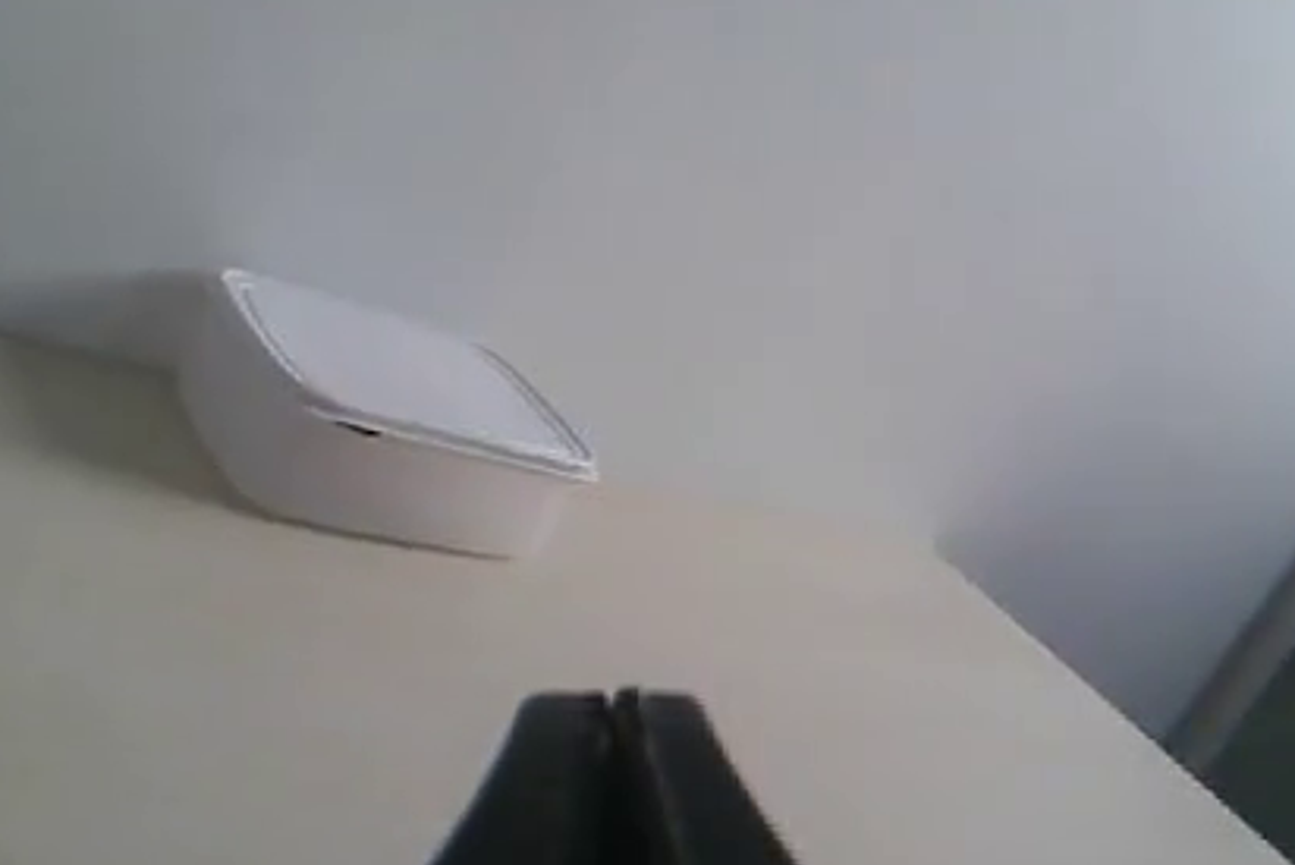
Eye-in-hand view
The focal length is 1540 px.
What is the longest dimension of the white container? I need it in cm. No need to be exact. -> Roughly 19 centimeters.
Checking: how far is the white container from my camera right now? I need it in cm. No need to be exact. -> Roughly 67 centimeters.
